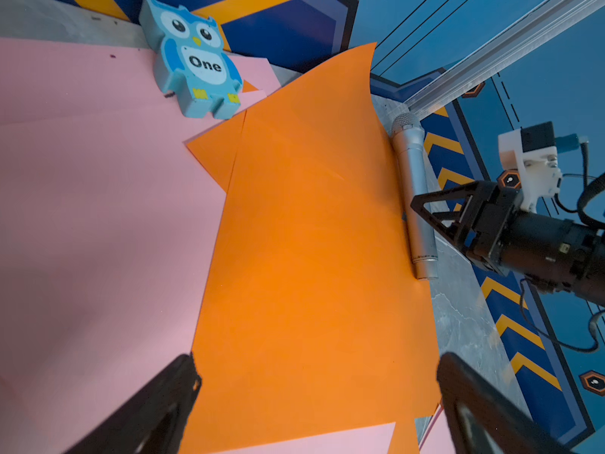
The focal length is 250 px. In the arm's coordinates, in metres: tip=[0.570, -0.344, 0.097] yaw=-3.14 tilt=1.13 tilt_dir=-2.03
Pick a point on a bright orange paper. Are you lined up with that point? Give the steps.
Bright orange paper: at (315, 344)
Where the gripper would land, going straight down: (228, 365)
Gap right in the picture ≈ 0.066 m
Gap up in the picture ≈ 0.012 m
Picture right, in the arm's axes = (cos(yaw), sin(yaw)) = (cos(-3.14), sin(-3.14)) = (-1.000, -0.002)
Picture up, in the arm's axes = (-sin(yaw), cos(yaw)) = (0.002, -1.000)
Move = gap right × picture right + gap up × picture up = 0.066 × (-1.000, -0.002) + 0.012 × (0.002, -1.000) = (-0.066, -0.012) m
New position = tip + move = (0.570, -0.344) + (-0.066, -0.012) = (0.504, -0.356) m
Length of the move = √((-0.066)² + (-0.012)²) = 0.067 m
Lined up (within 0.02 m)? 0.067 ≥ 0.02, so no
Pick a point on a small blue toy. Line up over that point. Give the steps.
Small blue toy: at (194, 70)
Where the gripper would land, going straight down: (228, 365)
Gap right in the picture ≈ -0.061 m
Gap up in the picture ≈ 0.159 m
Picture right, in the arm's axes = (cos(yaw), sin(yaw)) = (cos(-3.14), sin(-3.14)) = (-1.000, -0.002)
Picture up, in the arm's axes = (-sin(yaw), cos(yaw)) = (0.002, -1.000)
Move = gap right × picture right + gap up × picture up = -0.061 × (-1.000, -0.002) + 0.159 × (0.002, -1.000) = (0.061, -0.159) m
New position = tip + move = (0.570, -0.344) + (0.061, -0.159) = (0.631, -0.503) m
Length of the move = √(0.061² + (-0.159)²) = 0.170 m
Lined up already (within 0.02 m)? 0.170 ≥ 0.02, so no
